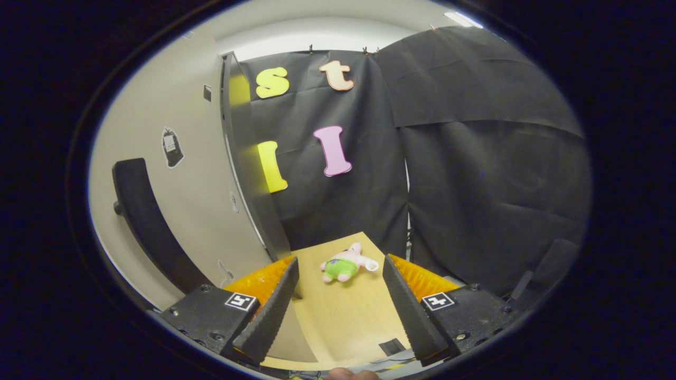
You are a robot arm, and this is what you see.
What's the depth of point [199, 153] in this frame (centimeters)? Approx. 19.1 cm
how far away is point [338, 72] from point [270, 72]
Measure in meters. Approx. 0.479 m
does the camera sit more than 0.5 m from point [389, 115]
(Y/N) Y
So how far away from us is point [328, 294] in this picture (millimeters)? Approx. 565 mm
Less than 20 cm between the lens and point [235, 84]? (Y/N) N
